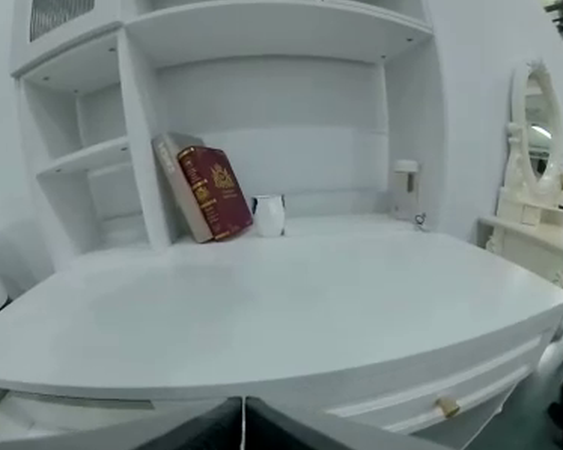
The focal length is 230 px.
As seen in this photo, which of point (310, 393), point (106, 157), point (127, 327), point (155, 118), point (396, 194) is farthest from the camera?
point (396, 194)

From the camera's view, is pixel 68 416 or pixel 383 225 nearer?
pixel 68 416

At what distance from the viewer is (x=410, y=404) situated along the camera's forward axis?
18.4 centimetres

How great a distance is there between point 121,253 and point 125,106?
1.149 feet

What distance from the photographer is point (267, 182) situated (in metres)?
0.74

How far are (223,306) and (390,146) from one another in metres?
0.78

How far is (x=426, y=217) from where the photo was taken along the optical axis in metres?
0.63

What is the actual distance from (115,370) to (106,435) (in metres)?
0.14

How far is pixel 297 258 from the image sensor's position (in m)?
0.40

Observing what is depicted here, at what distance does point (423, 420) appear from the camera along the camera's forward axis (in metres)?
0.20

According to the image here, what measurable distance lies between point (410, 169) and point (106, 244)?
3.073 feet

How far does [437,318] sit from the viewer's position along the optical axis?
21.1 cm

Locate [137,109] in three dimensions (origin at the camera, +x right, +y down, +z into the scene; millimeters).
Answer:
(-292, -266, 425)

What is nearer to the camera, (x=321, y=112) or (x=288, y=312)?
(x=288, y=312)

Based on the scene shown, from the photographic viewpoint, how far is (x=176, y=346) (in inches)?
6.75

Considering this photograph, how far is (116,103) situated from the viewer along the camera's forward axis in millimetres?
588

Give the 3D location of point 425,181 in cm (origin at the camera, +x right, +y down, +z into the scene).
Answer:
(41.0, -13.9, 63.1)

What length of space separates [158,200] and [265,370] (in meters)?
0.49

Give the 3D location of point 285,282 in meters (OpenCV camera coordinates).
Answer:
(0.006, 0.078, 0.307)

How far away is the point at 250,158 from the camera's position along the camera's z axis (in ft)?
2.36

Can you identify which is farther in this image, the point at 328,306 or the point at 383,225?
the point at 383,225

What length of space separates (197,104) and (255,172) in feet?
0.90

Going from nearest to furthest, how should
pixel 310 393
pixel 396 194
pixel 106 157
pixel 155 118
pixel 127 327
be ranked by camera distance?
pixel 310 393, pixel 127 327, pixel 106 157, pixel 155 118, pixel 396 194
